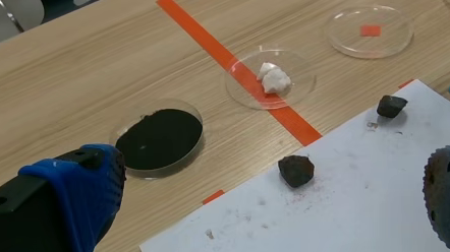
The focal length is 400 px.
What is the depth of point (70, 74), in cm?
45.9
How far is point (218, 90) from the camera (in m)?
0.412
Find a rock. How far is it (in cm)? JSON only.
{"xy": [297, 169], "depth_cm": 32.1}
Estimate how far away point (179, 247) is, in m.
0.305
